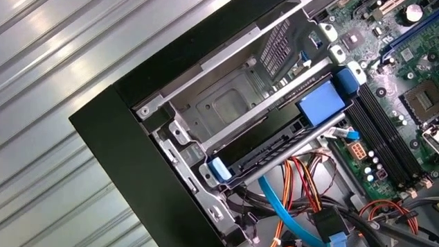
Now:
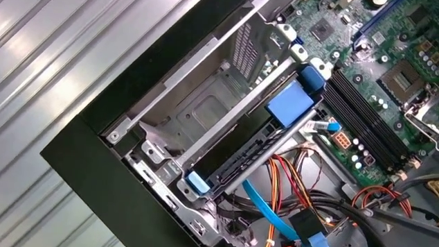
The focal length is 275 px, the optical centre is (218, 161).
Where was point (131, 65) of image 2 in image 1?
[172, 43]
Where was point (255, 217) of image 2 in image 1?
[265, 214]
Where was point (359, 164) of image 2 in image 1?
[370, 177]
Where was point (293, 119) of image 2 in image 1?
[322, 120]
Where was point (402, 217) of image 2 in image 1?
[409, 234]
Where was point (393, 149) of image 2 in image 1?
[407, 166]
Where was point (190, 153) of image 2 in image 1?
[215, 140]
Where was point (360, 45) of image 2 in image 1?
[388, 59]
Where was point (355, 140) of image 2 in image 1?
[370, 152]
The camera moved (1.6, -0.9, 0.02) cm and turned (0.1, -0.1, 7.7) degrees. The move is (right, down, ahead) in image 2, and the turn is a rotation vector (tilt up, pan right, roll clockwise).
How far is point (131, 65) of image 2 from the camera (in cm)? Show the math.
Match in image 1: (172, 43)
Lens distortion: small
Corrected for the turn = (172, 43) rotated by (-0.1, 0.1, -7.7) degrees = (157, 51)
Parallax in x = 157 - 131 = 26 px
Pixels from centre = 157 - 218 = -61 px
Depth = (focal length * move right - pixels from centre * move ahead) / parallax = (275 * 1.6 - (-61) * 0.02) / 26 = (440 - (-1.22)) / 26 = 441.22 / 26 = 17.0 cm
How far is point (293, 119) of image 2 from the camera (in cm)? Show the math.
Match in image 1: (322, 120)
Lens distortion: small
Corrected for the turn = (322, 120) rotated by (-0.1, 0.1, -7.7) degrees = (316, 107)
Parallax in x = 316 - 293 = 23 px
Pixels from centre = 316 - 218 = 98 px
Depth = (focal length * move right - pixels from centre * move ahead) / parallax = (275 * 1.6 - 98 * 0.02) / 23 = (440 - 1.96) / 23 = 438.04 / 23 = 19.0 cm
